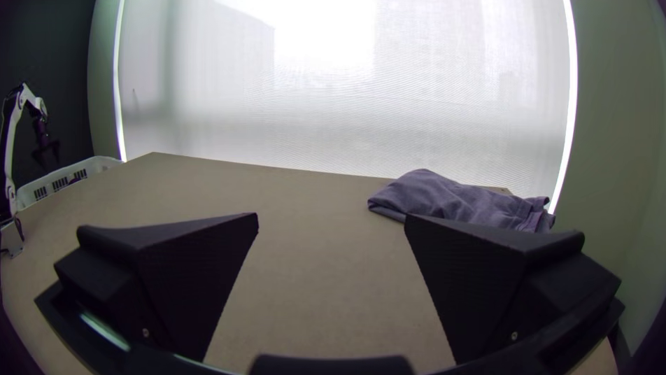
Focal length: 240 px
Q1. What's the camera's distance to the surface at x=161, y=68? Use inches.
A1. roughly 26.2 in

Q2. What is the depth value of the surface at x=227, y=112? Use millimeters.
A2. roughly 661 mm

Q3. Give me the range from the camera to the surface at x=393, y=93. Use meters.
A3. roughly 0.536 m

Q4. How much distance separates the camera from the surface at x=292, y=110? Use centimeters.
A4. roughly 61.2 cm

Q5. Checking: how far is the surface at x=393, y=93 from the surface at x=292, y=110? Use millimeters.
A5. roughly 267 mm

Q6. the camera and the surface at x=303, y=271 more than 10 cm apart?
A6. yes

